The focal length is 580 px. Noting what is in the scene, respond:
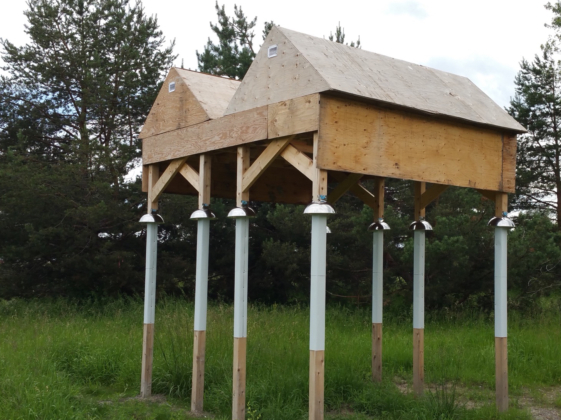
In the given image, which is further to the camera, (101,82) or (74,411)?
(101,82)

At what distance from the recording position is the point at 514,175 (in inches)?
266

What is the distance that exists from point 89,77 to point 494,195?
13.4 meters

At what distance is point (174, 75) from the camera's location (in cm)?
743

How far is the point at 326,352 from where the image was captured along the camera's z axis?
8.43 m

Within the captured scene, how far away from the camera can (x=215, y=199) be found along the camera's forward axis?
704 inches

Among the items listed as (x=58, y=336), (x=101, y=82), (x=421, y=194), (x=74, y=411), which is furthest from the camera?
(x=101, y=82)

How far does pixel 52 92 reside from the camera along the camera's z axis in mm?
18481

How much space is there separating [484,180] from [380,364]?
9.14 feet

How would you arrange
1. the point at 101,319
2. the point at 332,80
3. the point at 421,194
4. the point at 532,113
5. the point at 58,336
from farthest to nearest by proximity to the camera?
the point at 532,113 → the point at 101,319 → the point at 58,336 → the point at 421,194 → the point at 332,80

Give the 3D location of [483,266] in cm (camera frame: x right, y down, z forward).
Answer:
(492, 138, 1376)

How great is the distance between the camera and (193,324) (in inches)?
388

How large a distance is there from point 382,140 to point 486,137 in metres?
1.68

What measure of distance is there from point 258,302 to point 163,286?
282 centimetres

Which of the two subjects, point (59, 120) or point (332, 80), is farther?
point (59, 120)

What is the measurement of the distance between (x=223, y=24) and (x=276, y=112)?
15.3m

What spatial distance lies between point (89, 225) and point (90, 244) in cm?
62

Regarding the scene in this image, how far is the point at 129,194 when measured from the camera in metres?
16.6

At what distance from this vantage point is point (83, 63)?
58.0ft

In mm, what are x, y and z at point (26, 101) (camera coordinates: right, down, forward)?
(-7731, -3315, 18209)

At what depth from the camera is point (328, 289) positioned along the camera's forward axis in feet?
53.7

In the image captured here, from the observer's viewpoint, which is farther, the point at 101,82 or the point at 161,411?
the point at 101,82

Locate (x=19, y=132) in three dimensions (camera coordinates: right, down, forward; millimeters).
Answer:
(-7276, -2163, 16693)
